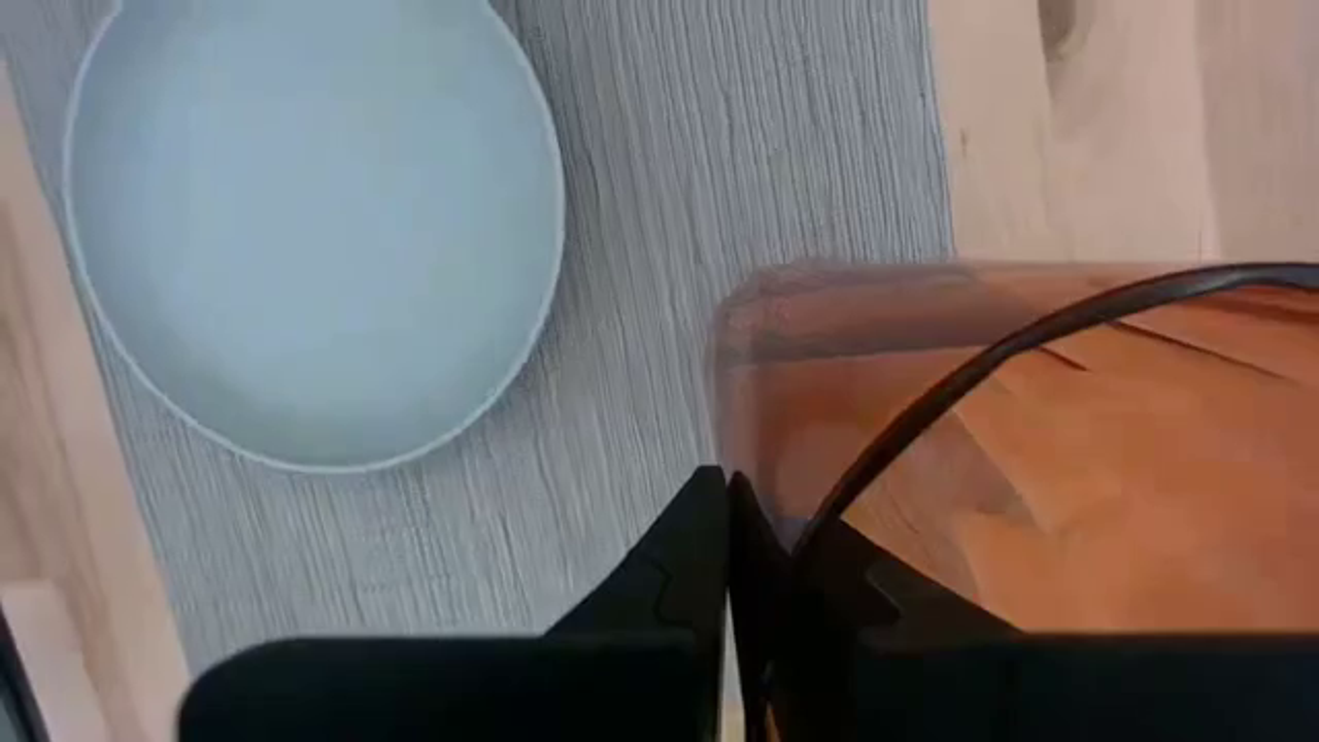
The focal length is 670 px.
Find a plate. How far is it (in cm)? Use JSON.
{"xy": [314, 174], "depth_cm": 26.2}
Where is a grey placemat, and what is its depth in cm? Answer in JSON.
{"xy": [745, 106], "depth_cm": 23.7}
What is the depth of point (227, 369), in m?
0.280
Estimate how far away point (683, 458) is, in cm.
25.9
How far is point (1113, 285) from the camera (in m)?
0.229
